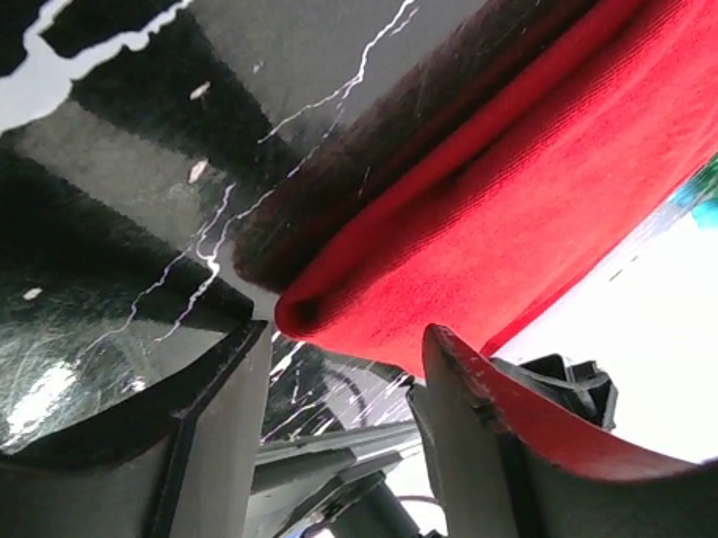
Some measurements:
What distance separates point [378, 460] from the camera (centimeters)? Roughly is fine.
53 cm.
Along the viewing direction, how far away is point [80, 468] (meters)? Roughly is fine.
0.06 m.
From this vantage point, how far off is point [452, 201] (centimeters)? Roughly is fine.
13 cm.
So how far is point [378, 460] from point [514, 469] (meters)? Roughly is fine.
0.48 m.
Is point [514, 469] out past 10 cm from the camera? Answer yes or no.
No.
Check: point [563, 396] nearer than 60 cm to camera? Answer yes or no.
Yes.
